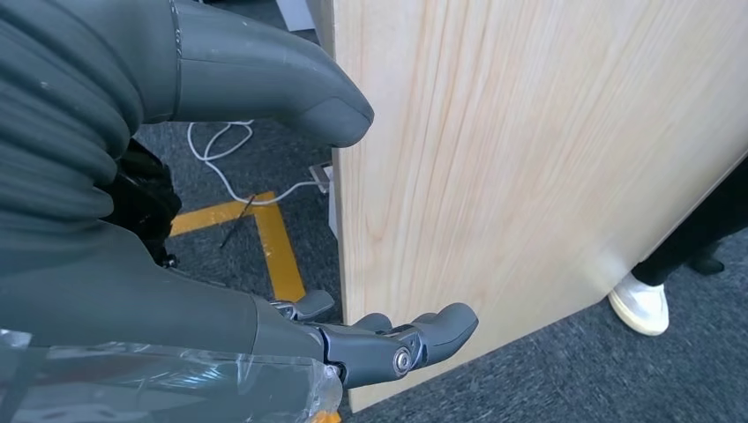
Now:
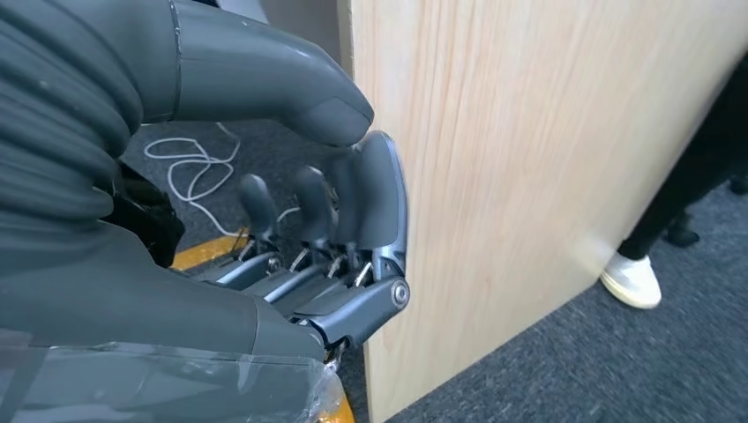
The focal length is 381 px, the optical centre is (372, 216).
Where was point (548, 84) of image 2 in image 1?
[569, 111]
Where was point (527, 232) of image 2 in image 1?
[529, 252]
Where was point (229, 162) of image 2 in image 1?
[249, 125]
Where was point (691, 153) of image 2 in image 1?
[731, 185]
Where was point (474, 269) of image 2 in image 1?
[467, 284]
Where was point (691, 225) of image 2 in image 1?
[718, 253]
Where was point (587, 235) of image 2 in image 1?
[598, 257]
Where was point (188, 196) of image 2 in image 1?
[204, 156]
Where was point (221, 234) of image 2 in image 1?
[232, 199]
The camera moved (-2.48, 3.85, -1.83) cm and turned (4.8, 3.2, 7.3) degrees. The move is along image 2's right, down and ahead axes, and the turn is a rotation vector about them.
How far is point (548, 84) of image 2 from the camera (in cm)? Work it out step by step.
Same point in image 1: (569, 111)
Lens distortion: small
Without the rotation = (569, 111) rotated by (-4.8, -3.2, -7.3) degrees = (527, 125)
Shift in y = 125 - 84 = 41 px
Pixels from centre = 125 - 216 = -91 px
Depth = (focal length * move down - pixels from centre * move ahead) / shift = (381 * 3.85 - (-91) * (-1.83)) / 41 = (1466.85 - 166.53) / 41 = 1300.32 / 41 = 31.7 cm
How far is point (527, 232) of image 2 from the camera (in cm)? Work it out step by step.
Same point in image 1: (529, 252)
Lens distortion: small
Without the rotation = (529, 252) rotated by (-4.8, -3.2, -7.3) degrees = (511, 265)
Shift in y = 265 - 232 = 33 px
Pixels from centre = 265 - 216 = 49 px
Depth = (focal length * move down - pixels from centre * move ahead) / shift = (381 * 3.85 - 49 * (-1.83)) / 33 = (1466.85 - (-89.67)) / 33 = 1556.52 / 33 = 47.2 cm
